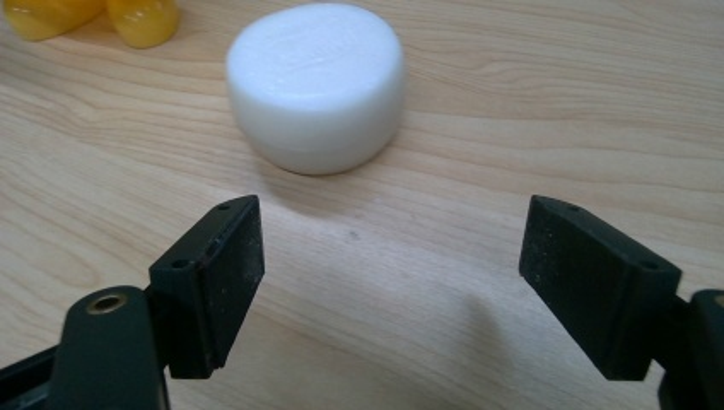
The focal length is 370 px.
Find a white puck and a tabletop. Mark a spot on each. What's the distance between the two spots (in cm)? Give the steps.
White puck: pixel (316, 82), depth: about 12.1 cm
Tabletop: pixel (513, 128), depth: about 15.6 cm
Offset in the image plane: about 7.9 cm
Depth offset = 15.6 - 12.1 = 3.5 cm
Total distance = sqrt(offset in the image plane^2 + depth offset^2) = sqrt(7.9^2 + 3.5^2) = 8.6 cm
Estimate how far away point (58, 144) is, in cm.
15.7
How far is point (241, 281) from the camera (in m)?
0.080
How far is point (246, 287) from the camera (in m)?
0.083
